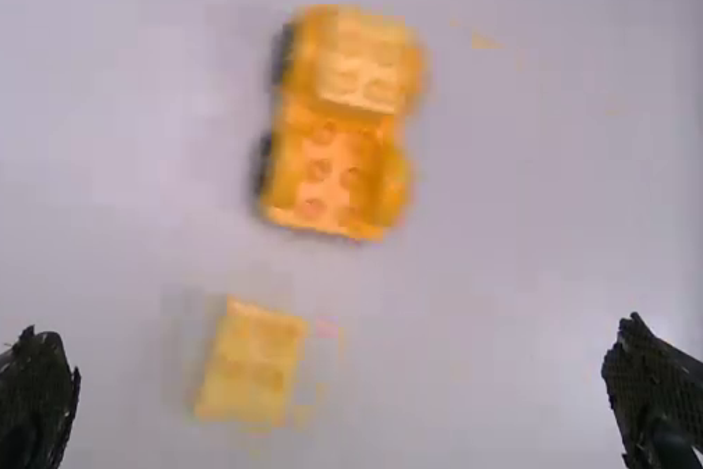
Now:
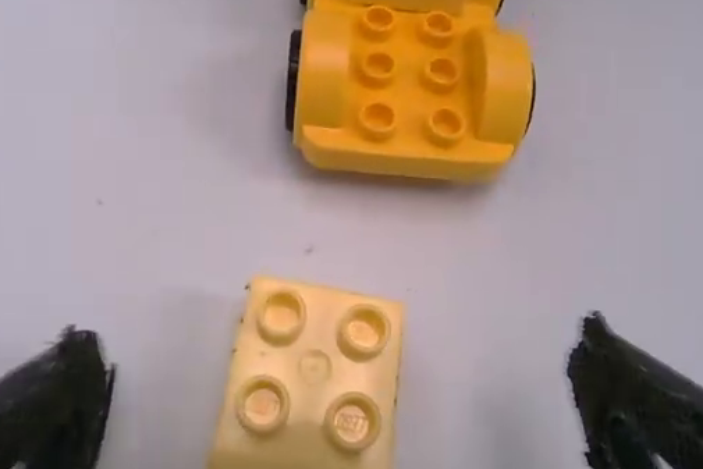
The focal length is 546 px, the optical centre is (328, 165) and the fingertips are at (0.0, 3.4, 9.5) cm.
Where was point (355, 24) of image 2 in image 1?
[310, 132]
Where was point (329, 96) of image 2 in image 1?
[286, 197]
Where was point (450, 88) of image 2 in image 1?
[360, 189]
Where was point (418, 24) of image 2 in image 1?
[350, 135]
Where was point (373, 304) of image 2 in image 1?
[289, 323]
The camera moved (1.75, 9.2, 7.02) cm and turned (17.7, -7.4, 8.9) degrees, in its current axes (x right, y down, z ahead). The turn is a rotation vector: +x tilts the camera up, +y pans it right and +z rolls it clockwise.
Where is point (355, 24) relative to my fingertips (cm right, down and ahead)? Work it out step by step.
Same point in image 1: (310, 132)
Lens distortion: small
Corrected for the turn = (310, 132) rotated by (-17.7, 7.4, -8.9) degrees = (390, 301)
Shift in y = 301 - 24 = 277 px
Pixels from centre = 301 - 165 = 136 px
Depth = (focal length * move down - pixels from centre * move ahead) / shift = (546 * 9.2 - 136 * 7.02) / 277 = (5023.2 - 954.72) / 277 = 4068.48 / 277 = 14.7 cm
Right of the camera = (x - centre x) * depth / focal length = (355 - 328) * 14.7 / 546 = 0.7 cm
Down from the camera = (y - centre y) * depth / focal length = (24 - 165) * 14.7 / 546 = -3.8 cm
Offset = (right, down, depth) - fingertips = (0.7, -3.8, 14.7) - (0.0, 3.4, 9.5) = (0.7, -7.2, 5.2) cm
Between the fingers? no
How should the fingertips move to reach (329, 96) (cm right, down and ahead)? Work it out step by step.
Same point in image 1: (286, 197)
Lens distortion: small
Corrected for the turn = (286, 197) rotated by (-17.7, 7.4, -8.9) degrees = (376, 376)
Shift in y = 376 - 96 = 280 px
Pixels from centre = 376 - 165 = 211 px
Depth = (focal length * move down - pixels from centre * move ahead) / shift = (546 * 9.2 - 211 * 7.02) / 280 = (5023.2 - 1481.22) / 280 = 3541.98 / 280 = 12.6 cm
Right of the camera = (x - centre x) * depth / focal length = (329 - 328) * 12.6 / 546 = 0.0 cm
Down from the camera = (y - centre y) * depth / focal length = (96 - 165) * 12.6 / 546 = -1.6 cm
Offset = (right, down, depth) - fingertips = (0.0, -1.6, 12.6) - (0.0, 3.4, 9.5) = (0.0, -5.0, 3.1) cm
Between the fingers? no
